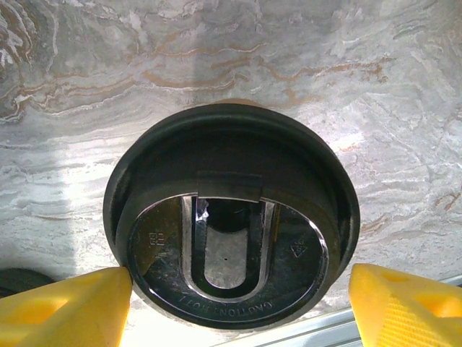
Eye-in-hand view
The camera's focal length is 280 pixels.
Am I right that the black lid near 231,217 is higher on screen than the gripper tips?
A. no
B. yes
B. yes
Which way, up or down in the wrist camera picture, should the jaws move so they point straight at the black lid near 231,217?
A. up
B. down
A. up
